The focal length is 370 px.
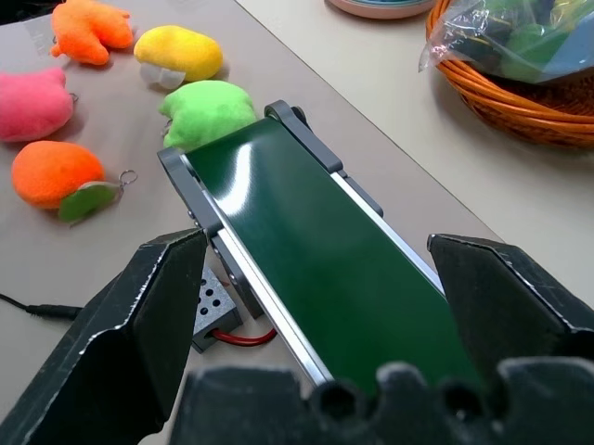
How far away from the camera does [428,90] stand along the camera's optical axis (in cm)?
41.5

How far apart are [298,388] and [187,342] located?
4.5cm

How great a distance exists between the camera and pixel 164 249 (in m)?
0.07

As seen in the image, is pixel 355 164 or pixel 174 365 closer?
pixel 174 365

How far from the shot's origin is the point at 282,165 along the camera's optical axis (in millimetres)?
271

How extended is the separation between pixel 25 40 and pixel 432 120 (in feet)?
1.77

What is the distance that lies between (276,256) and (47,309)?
0.604 ft

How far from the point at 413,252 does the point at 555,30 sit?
24.9 centimetres

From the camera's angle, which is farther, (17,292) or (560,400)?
(17,292)

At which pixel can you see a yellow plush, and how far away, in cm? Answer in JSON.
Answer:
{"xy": [178, 55], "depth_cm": 40.4}

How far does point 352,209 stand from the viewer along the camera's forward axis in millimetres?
246

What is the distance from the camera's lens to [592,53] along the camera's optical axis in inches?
12.01

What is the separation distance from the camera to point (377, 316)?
20.2 cm

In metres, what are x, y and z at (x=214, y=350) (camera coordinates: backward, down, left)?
(-0.255, 0.090, 0.053)

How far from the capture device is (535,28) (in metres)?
0.31

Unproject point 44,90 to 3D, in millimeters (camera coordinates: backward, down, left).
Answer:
(-375, -136, 255)

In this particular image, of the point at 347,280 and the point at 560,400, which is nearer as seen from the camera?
the point at 560,400

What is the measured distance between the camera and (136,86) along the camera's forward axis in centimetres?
43.2
